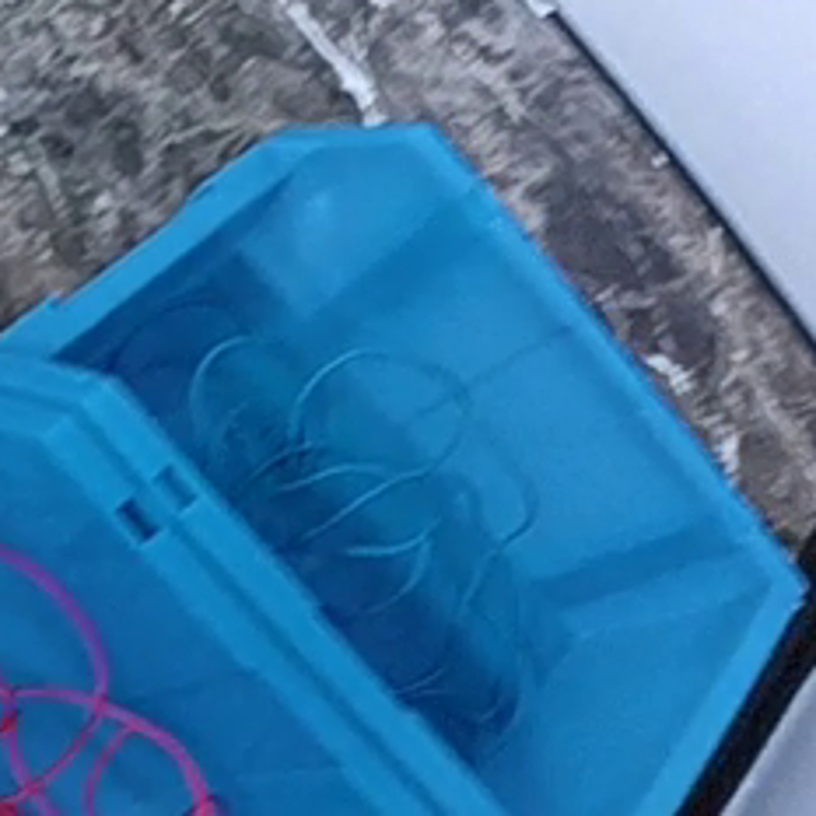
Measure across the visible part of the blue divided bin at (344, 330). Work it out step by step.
Physical size ≈ 23.9 cm
Opposite edges: (183, 214), (733, 713)
Apparent size = √((733 − 183)² + (713 − 214)²) = 743 px
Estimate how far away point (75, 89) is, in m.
0.462
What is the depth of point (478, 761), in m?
0.417
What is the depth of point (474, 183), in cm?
37.1
